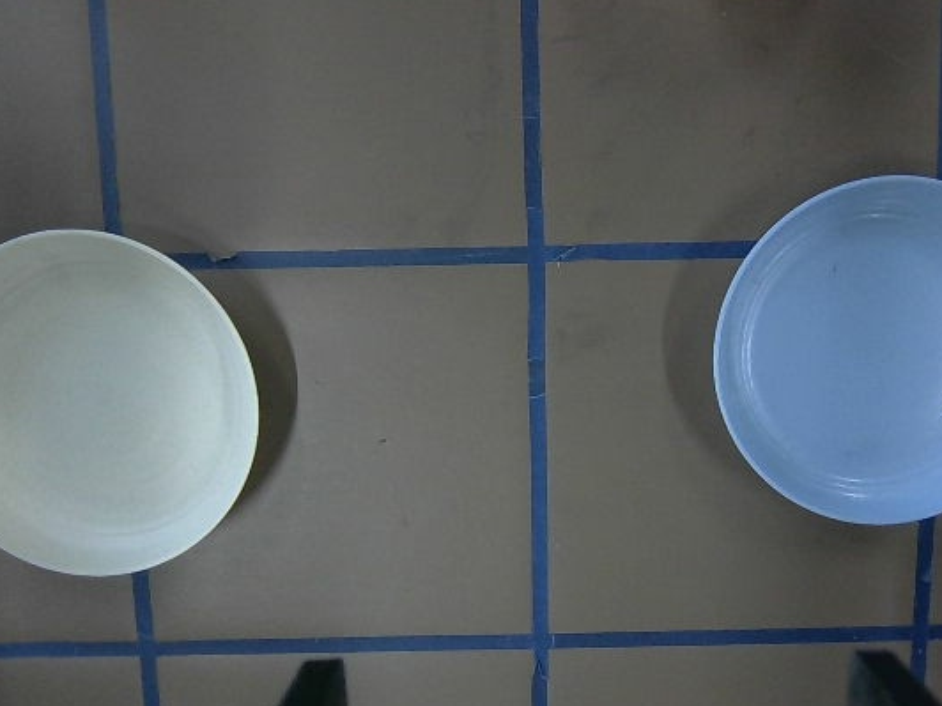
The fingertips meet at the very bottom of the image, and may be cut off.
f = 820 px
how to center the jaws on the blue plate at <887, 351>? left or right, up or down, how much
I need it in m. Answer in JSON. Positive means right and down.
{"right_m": 0.199, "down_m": -0.036}
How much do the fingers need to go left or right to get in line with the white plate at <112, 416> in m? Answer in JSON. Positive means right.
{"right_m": -0.263}
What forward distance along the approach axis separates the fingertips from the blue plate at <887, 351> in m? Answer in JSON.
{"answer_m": 0.336}
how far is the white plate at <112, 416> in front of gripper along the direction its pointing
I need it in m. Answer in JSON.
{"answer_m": 0.333}
